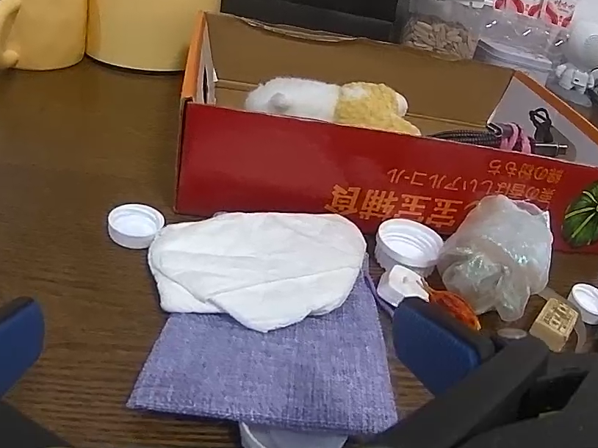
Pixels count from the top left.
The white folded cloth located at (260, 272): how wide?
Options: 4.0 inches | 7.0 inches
4.0 inches
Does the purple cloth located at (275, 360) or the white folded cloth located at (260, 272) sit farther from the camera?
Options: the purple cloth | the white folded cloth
the white folded cloth
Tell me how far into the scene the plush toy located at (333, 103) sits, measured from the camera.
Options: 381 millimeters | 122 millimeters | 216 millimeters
381 millimeters
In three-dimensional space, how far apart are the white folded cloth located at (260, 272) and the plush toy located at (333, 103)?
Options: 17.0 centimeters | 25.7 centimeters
17.0 centimeters
